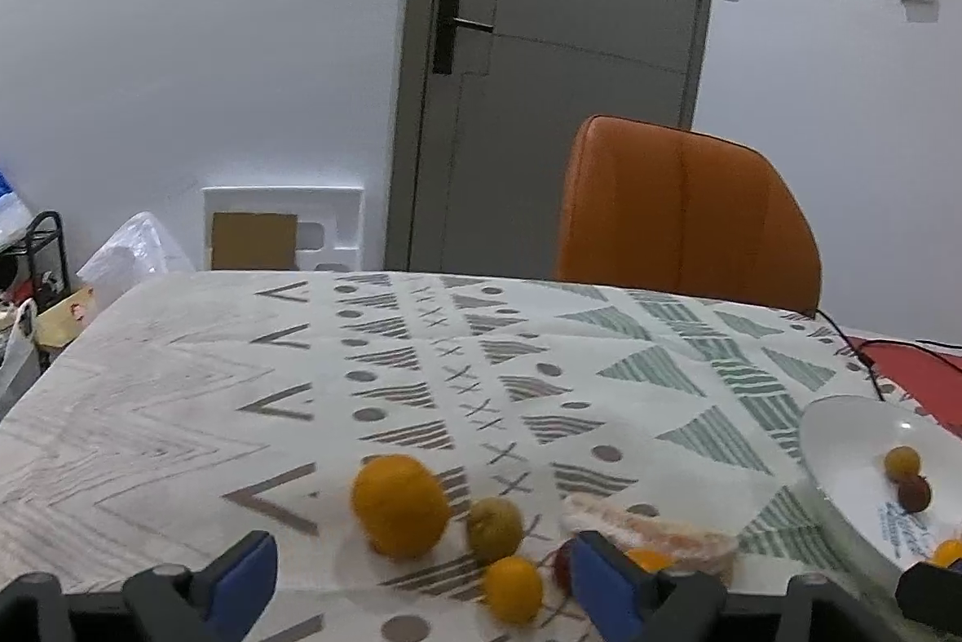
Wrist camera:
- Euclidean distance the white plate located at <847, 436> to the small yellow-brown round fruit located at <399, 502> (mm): 292
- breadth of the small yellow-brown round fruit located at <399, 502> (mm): 35
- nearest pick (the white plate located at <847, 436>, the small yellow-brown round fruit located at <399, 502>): small yellow-brown round fruit
